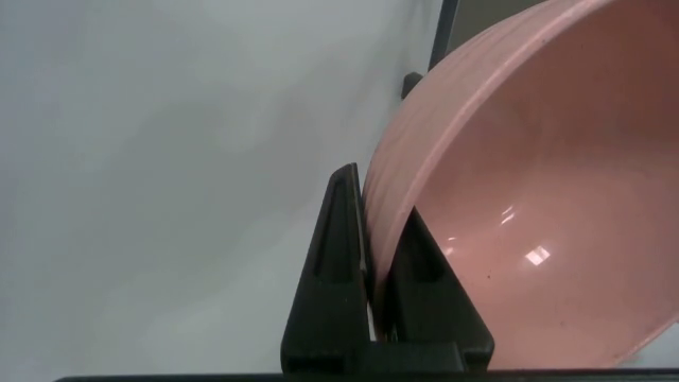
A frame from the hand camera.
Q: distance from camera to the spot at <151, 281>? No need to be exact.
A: Roughly 22 centimeters.
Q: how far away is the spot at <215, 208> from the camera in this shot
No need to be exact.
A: Roughly 21 centimeters.
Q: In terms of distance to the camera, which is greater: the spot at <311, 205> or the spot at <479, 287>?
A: The spot at <311, 205>.
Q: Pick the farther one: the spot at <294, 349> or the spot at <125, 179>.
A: The spot at <125, 179>.
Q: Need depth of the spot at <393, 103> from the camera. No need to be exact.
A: Roughly 26 centimeters.
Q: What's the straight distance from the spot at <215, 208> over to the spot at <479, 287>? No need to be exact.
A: Roughly 15 centimeters.
